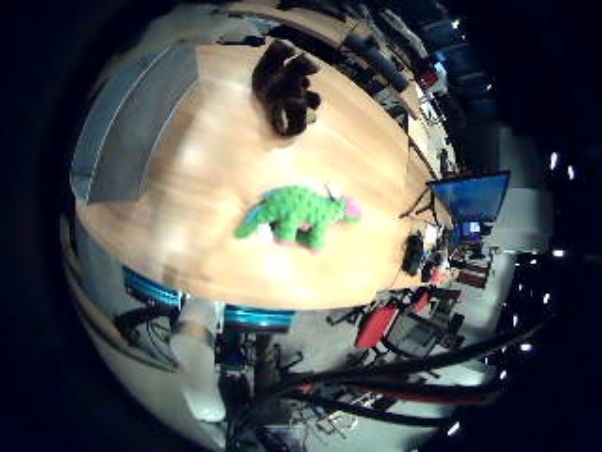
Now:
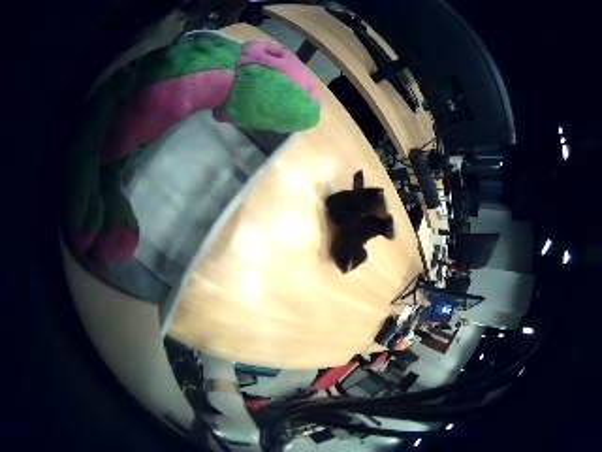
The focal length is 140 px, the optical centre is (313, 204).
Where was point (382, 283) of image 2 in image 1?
[375, 177]
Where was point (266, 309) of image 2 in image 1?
[215, 205]
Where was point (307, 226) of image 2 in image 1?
[238, 109]
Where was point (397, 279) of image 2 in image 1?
[398, 178]
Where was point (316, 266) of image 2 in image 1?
[261, 144]
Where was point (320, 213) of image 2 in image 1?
[250, 97]
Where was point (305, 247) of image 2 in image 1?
[241, 126]
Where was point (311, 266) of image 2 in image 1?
[254, 145]
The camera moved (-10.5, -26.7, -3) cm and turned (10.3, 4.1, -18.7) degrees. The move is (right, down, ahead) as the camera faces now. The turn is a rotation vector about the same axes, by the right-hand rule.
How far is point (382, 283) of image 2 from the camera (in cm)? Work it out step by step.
Match in image 1: (375, 177)
Lens distortion: too large to triangulate
Estimated depth ≈ 49.2 cm
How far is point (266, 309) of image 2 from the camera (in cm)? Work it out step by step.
Match in image 1: (215, 205)
Lens distortion: too large to triangulate
Estimated depth ≈ 26.8 cm
